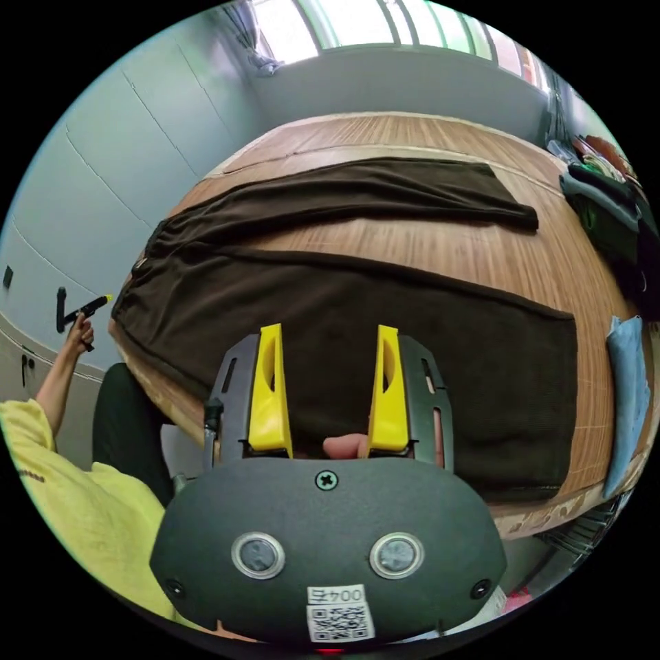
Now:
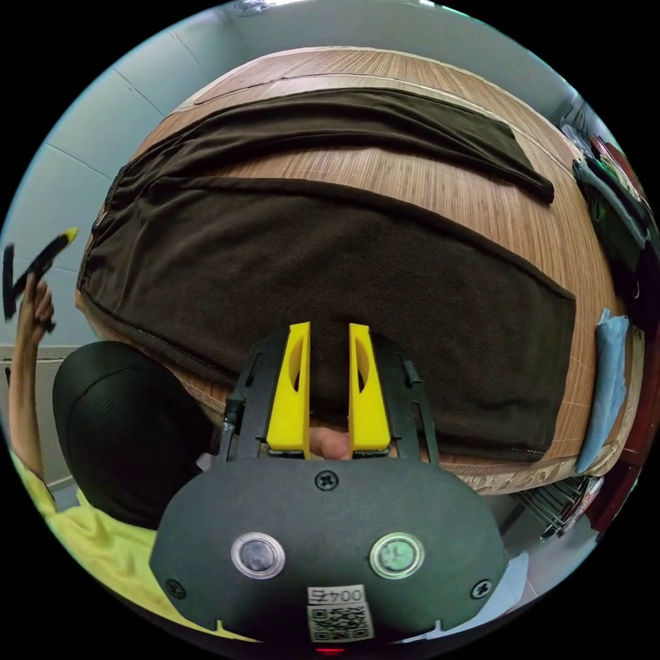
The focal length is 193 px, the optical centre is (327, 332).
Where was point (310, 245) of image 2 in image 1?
[305, 304]
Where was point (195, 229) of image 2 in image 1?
[220, 288]
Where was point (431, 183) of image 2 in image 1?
[410, 241]
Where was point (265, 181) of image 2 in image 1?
[276, 253]
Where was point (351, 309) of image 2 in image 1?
[335, 355]
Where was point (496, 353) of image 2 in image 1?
[483, 389]
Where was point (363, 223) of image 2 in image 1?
[348, 284]
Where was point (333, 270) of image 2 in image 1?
[321, 324]
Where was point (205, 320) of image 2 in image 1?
[219, 361]
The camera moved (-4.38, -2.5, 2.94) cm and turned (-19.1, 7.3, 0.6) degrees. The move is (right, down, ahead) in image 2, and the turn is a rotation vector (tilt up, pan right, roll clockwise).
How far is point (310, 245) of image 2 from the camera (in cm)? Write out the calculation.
Match in image 1: (305, 304)
Lens distortion: small
With the camera's turn undone = (305, 304) rotated by (19.1, -7.3, -0.6) degrees = (275, 231)
Parallax in x = 275 - 310 = -35 px
Pixels from centre = 275 - 327 = -52 px
Depth = (focal length * move right - pixels from centre * move ahead) / parallax = (193 * (-4.38) - (-52) * 2.94) / (-35) = (-845.34 - (-152.88)) / (-35) = -692.46 / (-35) = 19.8 cm
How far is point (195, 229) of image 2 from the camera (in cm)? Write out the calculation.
Match in image 1: (220, 288)
Lens distortion: too large to triangulate
Depth: about 22.1 cm
